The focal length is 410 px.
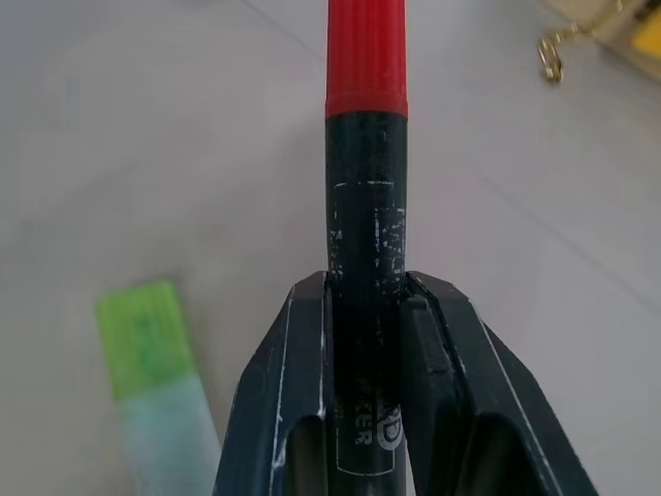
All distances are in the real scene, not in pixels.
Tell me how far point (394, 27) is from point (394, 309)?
0.189 ft

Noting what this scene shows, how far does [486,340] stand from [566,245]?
8.04 inches

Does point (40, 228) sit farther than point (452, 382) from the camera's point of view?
Yes

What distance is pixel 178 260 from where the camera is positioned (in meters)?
0.166

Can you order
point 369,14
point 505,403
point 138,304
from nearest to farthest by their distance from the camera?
point 505,403
point 369,14
point 138,304

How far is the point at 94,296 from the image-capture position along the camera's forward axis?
15.4cm

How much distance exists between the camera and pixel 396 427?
8.3 cm

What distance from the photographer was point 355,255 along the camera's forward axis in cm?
8.1

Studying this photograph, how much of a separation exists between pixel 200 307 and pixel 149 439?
0.049 m

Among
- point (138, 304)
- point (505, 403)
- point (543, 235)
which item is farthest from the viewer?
point (543, 235)

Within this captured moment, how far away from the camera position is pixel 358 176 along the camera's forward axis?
3.14 inches

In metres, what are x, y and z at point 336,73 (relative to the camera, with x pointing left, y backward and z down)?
(-0.002, -0.082, -0.035)

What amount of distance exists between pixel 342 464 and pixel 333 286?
0.037m

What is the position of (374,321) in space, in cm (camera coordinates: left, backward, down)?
(-1.0, -8.0, 1.4)

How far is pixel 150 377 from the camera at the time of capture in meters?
0.148

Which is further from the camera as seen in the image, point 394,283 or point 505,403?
point 394,283

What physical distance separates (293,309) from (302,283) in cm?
1.2

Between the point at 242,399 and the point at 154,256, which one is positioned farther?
the point at 154,256

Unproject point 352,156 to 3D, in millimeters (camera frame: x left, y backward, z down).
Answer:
(-5, -80, -18)

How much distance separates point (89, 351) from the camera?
146 millimetres

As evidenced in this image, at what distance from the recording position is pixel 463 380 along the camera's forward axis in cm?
6.0

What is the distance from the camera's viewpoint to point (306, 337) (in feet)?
0.223
